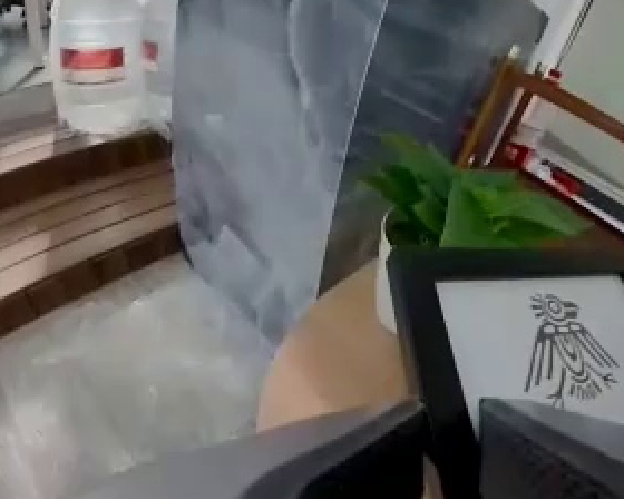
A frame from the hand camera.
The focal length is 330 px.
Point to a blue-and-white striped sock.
Not in this picture.
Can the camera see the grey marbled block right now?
Yes.
